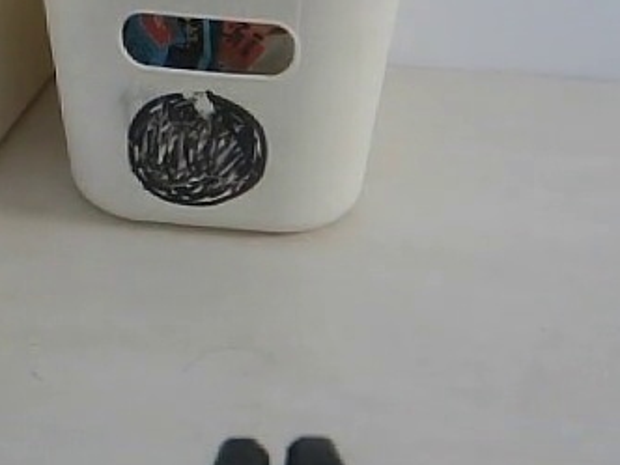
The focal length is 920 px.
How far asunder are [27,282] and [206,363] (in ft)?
0.333

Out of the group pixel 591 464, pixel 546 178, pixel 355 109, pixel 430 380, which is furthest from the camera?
pixel 546 178

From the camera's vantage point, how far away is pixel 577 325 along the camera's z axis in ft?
1.421

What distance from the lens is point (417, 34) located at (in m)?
0.654

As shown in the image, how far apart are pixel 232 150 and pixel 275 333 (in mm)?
92

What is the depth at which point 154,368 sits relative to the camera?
0.388m

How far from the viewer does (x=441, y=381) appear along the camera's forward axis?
1.293ft

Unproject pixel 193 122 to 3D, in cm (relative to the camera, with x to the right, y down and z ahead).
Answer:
(-5.5, -5.2, 43.2)

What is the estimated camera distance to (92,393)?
37.4 centimetres

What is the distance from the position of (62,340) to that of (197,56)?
0.154 metres

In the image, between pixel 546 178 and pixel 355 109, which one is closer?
pixel 355 109

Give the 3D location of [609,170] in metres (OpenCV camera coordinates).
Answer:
(0.180, -0.037, 0.559)

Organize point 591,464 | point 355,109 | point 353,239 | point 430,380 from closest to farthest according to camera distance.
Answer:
point 591,464, point 430,380, point 355,109, point 353,239

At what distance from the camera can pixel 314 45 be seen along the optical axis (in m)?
0.406

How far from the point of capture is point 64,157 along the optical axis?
20.79 inches

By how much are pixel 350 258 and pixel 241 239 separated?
5.7 centimetres

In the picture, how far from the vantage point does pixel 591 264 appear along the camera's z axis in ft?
1.562

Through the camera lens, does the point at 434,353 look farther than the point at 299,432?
Yes

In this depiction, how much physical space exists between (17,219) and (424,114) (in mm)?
270

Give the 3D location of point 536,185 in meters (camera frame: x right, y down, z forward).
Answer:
(0.132, -0.027, 0.539)

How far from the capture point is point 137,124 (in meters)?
0.435

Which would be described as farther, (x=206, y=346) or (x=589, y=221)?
(x=589, y=221)

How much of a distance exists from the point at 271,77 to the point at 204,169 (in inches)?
2.37
